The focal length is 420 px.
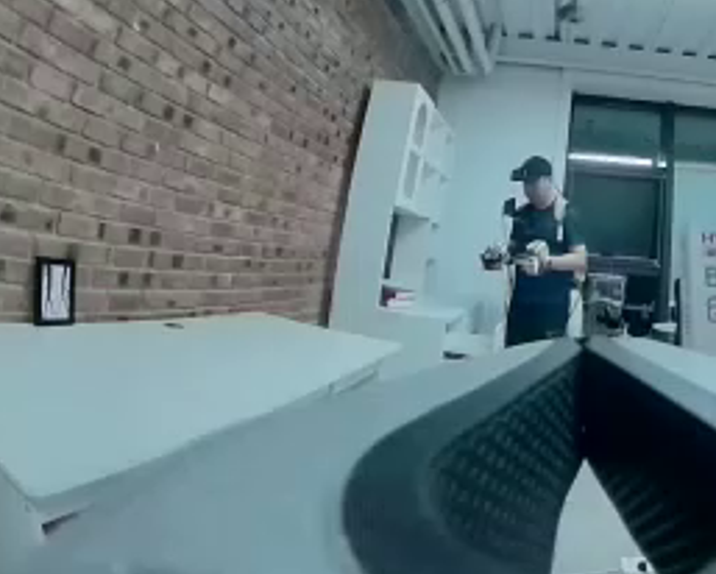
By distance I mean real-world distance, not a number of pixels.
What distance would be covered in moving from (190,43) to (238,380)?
37.10 inches

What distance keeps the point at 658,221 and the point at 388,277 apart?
223.6 cm

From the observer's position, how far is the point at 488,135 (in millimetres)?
3086

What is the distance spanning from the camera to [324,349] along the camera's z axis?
4.747 ft

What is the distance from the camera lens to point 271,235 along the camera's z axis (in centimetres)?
186.7

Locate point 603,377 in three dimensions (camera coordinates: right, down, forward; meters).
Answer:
(0.057, 0.027, 0.097)

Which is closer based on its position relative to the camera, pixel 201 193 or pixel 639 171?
pixel 201 193

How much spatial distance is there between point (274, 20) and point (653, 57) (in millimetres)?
2944

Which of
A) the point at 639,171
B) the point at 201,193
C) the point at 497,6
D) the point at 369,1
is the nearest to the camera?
the point at 201,193

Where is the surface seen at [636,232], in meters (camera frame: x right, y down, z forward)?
(2.215, -0.332, 2.954)

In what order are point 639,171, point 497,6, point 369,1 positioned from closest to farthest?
1. point 369,1
2. point 497,6
3. point 639,171

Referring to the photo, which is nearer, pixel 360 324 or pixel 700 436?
pixel 700 436

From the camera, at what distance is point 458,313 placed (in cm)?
224.1

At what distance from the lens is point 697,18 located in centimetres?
181.9

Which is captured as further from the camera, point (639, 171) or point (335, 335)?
point (639, 171)

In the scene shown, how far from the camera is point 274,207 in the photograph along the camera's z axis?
6.049 ft

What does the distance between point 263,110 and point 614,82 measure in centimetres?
280.1

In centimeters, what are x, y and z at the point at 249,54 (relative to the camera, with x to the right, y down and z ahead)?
(-44.5, -77.2, 146.1)

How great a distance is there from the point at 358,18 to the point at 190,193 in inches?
50.35

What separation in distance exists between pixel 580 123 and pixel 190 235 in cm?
308.6

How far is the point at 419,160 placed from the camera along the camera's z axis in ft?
7.693

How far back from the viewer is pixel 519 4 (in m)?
2.474

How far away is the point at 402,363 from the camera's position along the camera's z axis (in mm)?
2135
